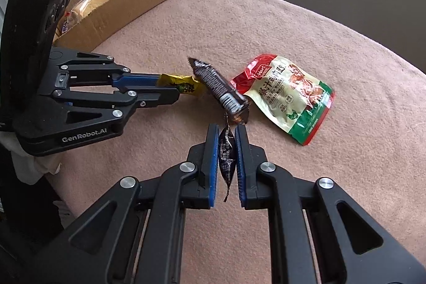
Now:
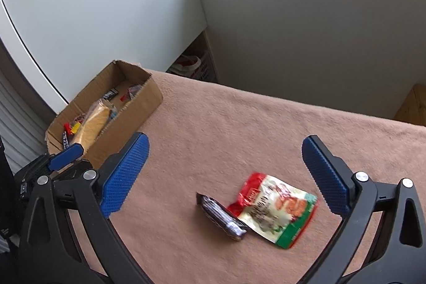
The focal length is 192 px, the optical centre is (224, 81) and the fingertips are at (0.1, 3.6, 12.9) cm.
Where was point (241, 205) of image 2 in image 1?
[248, 78]
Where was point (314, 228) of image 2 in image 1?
[331, 128]
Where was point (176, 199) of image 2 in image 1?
[172, 69]
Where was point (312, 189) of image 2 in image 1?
[328, 83]
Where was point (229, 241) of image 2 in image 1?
[226, 123]
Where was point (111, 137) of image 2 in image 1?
[117, 9]
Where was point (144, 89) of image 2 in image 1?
out of view
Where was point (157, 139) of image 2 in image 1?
[166, 17]
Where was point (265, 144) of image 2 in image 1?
[281, 32]
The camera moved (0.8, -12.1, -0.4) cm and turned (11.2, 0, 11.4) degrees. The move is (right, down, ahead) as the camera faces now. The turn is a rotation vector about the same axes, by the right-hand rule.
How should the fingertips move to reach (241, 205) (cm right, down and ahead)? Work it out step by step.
Same point in image 1: (248, 78)
Lens distortion: too large to triangulate
Estimated depth ~ 19.3 cm
Right of the camera ~ 2.1 cm
Down from the camera ~ 14.7 cm
From the fingertips = (right, down, depth) - fingertips = (2.1, 14.7, 19.3) - (0.1, 3.6, 12.9) = (2.0, 11.1, 6.4) cm
Between the fingers? no
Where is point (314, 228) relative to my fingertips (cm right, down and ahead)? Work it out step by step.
Same point in image 1: (331, 128)
Lens distortion: too large to triangulate
Estimated depth ~ 15.9 cm
Right of the camera ~ 10.8 cm
Down from the camera ~ 17.6 cm
From the fingertips = (right, down, depth) - fingertips = (10.8, 17.6, 15.9) - (0.1, 3.6, 12.9) = (10.7, 14.0, 3.0) cm
Between the fingers? no
